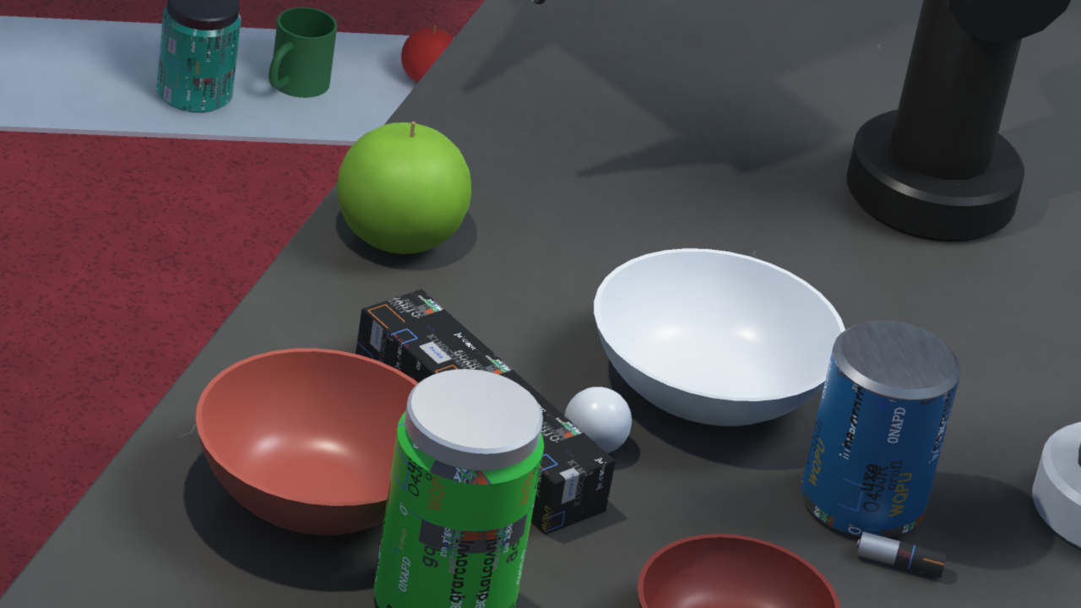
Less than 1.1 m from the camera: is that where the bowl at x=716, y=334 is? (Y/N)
N
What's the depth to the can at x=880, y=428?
2.07 m
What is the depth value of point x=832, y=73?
2.55 m
